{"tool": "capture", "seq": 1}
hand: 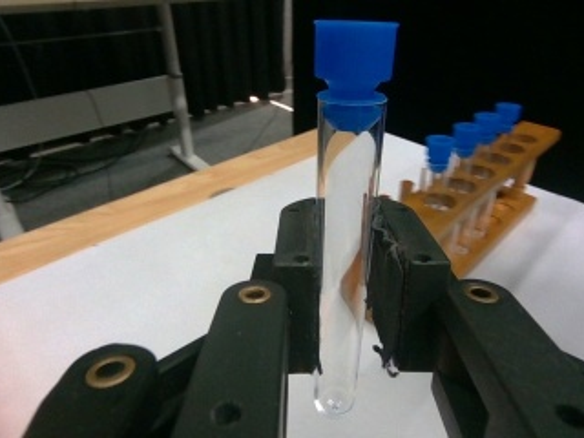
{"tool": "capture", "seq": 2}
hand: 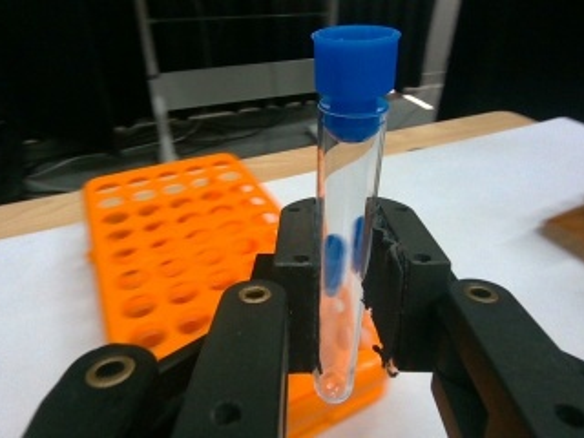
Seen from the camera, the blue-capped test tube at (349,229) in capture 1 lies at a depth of 7.8 cm.
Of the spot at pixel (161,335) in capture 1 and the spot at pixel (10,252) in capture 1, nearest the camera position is the spot at pixel (161,335) in capture 1.
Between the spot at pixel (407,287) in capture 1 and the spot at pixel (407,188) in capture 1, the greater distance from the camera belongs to the spot at pixel (407,188) in capture 1.
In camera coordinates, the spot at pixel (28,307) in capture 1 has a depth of 29.5 cm.
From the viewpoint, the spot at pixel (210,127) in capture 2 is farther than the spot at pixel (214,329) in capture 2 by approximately 203.7 cm.
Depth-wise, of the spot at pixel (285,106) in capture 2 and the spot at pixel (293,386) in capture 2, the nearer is the spot at pixel (293,386) in capture 2.
